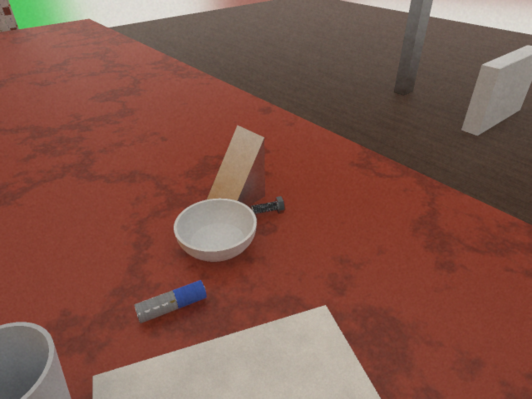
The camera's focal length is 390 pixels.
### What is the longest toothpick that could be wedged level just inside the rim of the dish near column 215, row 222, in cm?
9

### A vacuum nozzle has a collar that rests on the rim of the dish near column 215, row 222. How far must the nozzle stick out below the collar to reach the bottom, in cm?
3

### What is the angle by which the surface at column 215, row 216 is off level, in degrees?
54

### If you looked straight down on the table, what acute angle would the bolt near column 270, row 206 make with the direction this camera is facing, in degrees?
75

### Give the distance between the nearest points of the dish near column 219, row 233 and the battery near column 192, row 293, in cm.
3

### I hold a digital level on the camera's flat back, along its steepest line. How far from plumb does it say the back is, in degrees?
36

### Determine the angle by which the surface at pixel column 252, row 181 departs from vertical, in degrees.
0

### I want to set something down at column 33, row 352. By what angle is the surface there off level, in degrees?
83

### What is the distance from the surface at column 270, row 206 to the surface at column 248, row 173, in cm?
5

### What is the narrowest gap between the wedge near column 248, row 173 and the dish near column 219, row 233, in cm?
1

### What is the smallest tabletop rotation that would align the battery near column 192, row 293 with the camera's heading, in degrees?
63

